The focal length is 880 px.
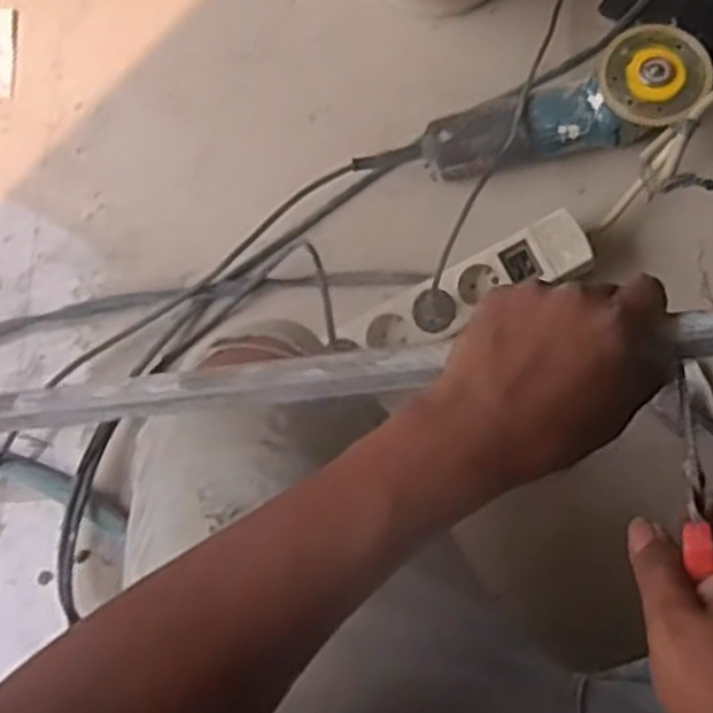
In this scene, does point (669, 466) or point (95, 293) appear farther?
point (95, 293)

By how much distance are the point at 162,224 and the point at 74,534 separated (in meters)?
0.28

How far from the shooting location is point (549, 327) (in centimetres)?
38.3

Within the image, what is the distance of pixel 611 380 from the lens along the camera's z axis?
382mm

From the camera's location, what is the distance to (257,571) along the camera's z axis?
1.214ft

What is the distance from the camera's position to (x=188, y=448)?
0.55 metres

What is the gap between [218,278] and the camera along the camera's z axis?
2.796 ft

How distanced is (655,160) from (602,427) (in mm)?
368

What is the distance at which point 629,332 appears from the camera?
14.81 inches

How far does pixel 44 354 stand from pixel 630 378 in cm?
63.8

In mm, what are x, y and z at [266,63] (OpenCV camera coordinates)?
(-86, -295, 880)

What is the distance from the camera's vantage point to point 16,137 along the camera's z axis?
0.94 meters

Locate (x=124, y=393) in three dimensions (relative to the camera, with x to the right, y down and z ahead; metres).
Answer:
(-0.121, 0.016, 0.521)

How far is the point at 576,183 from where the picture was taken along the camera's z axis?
2.617ft

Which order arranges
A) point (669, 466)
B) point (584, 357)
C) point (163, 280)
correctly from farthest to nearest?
point (163, 280)
point (669, 466)
point (584, 357)

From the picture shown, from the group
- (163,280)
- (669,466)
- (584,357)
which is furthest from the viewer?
(163,280)

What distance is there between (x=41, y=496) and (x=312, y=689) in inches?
19.24

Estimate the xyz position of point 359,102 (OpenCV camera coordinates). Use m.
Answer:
(0.005, -0.254, 0.863)

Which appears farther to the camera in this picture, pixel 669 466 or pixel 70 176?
pixel 70 176

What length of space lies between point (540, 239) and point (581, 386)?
38.9 cm

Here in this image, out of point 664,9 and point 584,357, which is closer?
point 584,357

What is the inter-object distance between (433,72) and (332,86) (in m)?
0.10

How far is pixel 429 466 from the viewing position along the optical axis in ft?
1.22
